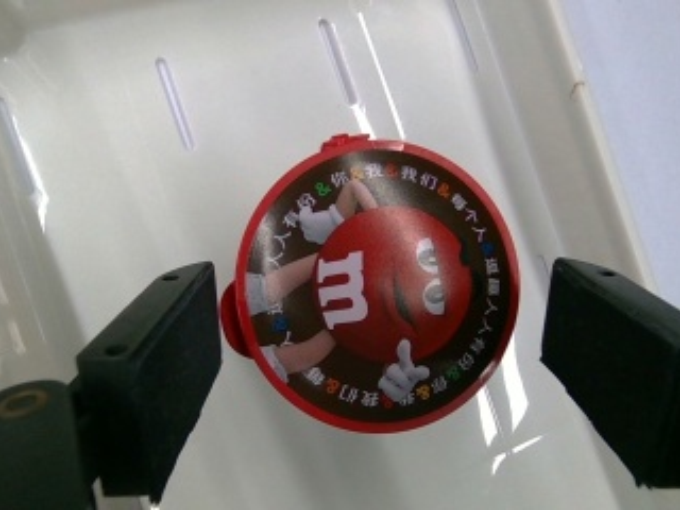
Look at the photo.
Operator: At which pixel can you see the tin, and how far away, in cm? Don't guess: give n/a if it isn't shown.
Robot: (377, 304), 9.9cm
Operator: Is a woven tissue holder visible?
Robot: no
